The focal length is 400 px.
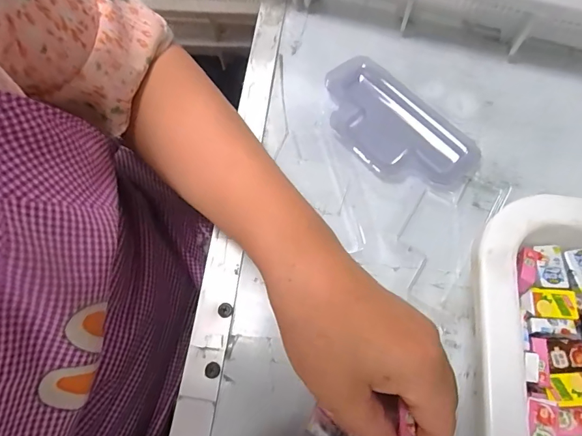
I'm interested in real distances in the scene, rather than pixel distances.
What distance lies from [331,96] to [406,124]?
0.219 feet

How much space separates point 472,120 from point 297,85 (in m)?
0.152

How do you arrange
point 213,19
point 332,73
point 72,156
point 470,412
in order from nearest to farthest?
point 72,156 → point 470,412 → point 332,73 → point 213,19

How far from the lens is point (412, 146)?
31.9 cm

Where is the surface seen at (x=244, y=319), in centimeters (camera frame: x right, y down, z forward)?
(-3.2, 6.9, 27.7)

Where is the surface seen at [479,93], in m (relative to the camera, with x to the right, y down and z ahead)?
(0.164, -0.108, 0.347)

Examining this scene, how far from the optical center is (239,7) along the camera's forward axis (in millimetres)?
534

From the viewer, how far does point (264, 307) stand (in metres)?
0.280

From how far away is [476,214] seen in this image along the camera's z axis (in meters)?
0.301

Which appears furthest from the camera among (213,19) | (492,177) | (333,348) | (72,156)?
(213,19)

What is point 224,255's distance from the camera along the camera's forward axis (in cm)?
29.4

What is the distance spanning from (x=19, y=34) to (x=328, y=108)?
21.2 cm

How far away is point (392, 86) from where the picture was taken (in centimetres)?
34.4

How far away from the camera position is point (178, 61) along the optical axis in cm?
27.6

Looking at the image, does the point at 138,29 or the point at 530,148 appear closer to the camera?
the point at 138,29

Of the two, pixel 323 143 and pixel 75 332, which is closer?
pixel 75 332

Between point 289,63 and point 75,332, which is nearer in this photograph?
point 75,332

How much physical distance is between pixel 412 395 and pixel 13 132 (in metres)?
0.213

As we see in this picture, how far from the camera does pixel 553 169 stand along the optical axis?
0.311 m

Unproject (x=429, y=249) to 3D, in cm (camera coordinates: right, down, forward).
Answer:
(10.1, 2.3, 29.2)

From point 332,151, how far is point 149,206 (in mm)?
156

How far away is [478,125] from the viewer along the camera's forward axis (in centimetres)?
33.3

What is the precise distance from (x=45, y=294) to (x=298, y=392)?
155mm
